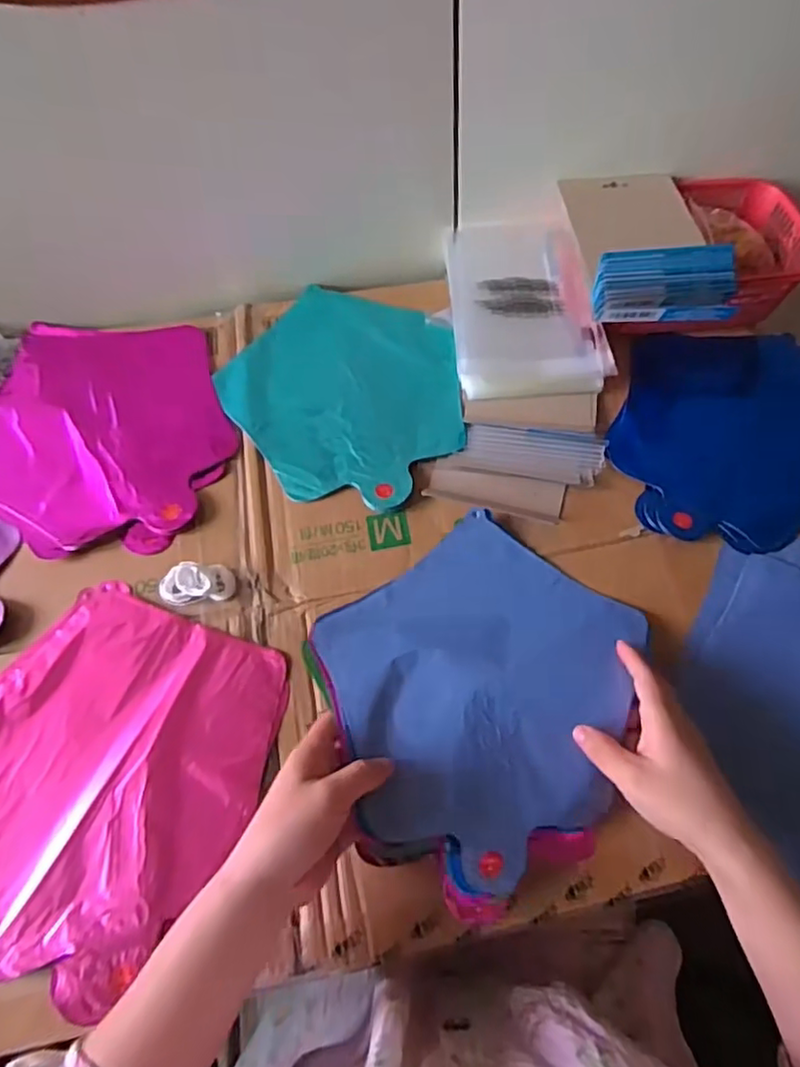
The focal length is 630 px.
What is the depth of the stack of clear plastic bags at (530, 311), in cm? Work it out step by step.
Edges: (530, 221), (530, 397)
Real size ~ 17.0 cm
Size in the image = 397 - 221 = 176 px
Distance = focal length * real size / size in the image = 630 * 17.0 / 176 = 60.9 cm
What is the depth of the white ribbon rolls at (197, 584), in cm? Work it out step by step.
Edges: (157, 588), (237, 579)
Real size ~ 6.1 cm
Size in the image = sqrt((237 - 157)**2 + (588 - 579)**2) = 81 px
Distance = focal length * real size / size in the image = 630 * 6.1 / 81 = 47.4 cm
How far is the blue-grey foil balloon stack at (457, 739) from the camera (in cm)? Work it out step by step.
Edges: (558, 567), (373, 858)
Real size ~ 24.9 cm
Size in the image = sqrt((558 - 373)**2 + (858 - 567)**2) = 345 px
Distance = focal length * real size / size in the image = 630 * 24.9 / 345 = 45.5 cm
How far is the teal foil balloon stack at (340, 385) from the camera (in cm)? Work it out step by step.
Edges: (217, 396), (461, 396)
Real size ~ 22.3 cm
Size in the image = 461 - 217 = 244 px
Distance = focal length * real size / size in the image = 630 * 22.3 / 244 = 57.6 cm
